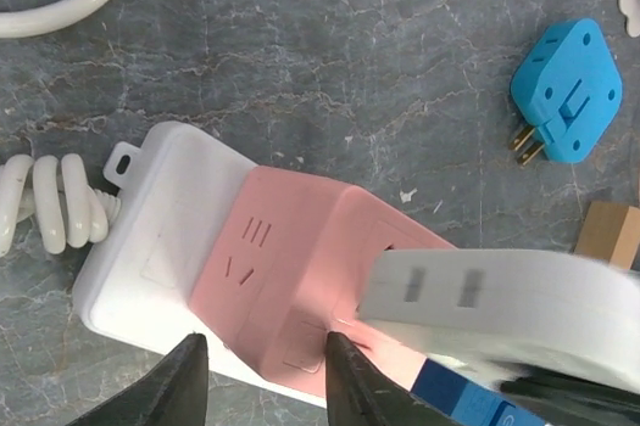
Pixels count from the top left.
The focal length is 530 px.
- If the blue plug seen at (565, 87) were pushed to the right in the image, would it end up nearer the photo's centre?
A. no
B. yes
- A
- Suppose the blue plug is slid to the right in the camera's view while the gripper stays still. Relative to the gripper, is the blue plug moving toward it or away from it?
A. toward it
B. away from it
- B
